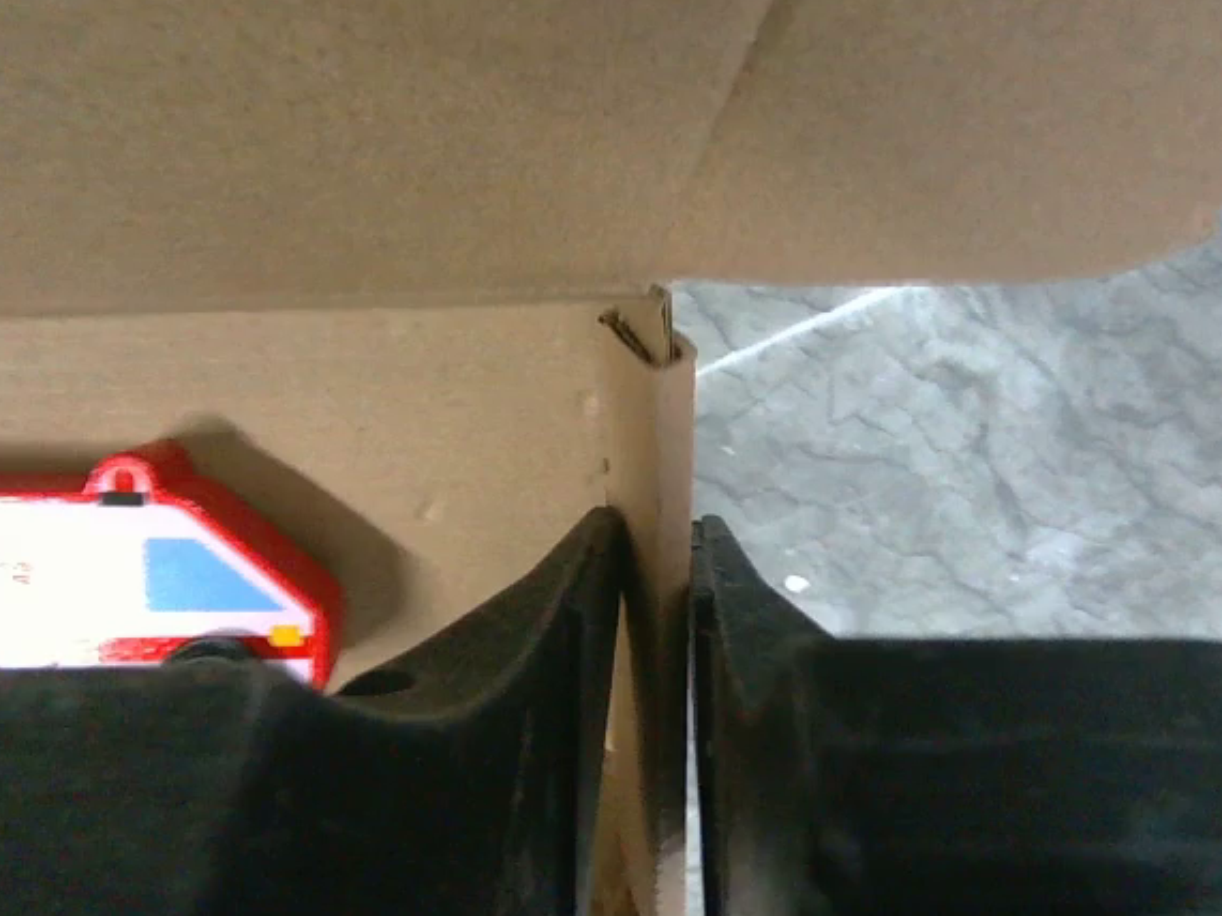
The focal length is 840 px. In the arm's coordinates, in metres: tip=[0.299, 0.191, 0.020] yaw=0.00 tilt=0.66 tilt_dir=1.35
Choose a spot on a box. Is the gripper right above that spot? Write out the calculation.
Box: pixel (232, 277)
Where the gripper would land: (670, 521)
Error right in the image ≈ -0.072 m
Error up in the image ≈ 0.042 m
Image right, in the arm's axes = (cos(yaw), sin(yaw)) = (cos(0.00), sin(0.00)) = (1.000, 0.000)
Image up, in the arm's axes = (-sin(yaw), cos(yaw)) = (0.000, 1.000)
Move = error right × image right + error up × image up = -0.072 × (1.000, 0.000) + 0.042 × (0.000, 1.000) = (-0.072, 0.042) m
Target = tip + move = (0.299, 0.191) + (-0.072, 0.042) = (0.227, 0.233) m
Distance to move = √((-0.072)² + 0.042²) = 0.083 m
Lined up (within 0.02 m)? 0.083 ≥ 0.02, so no
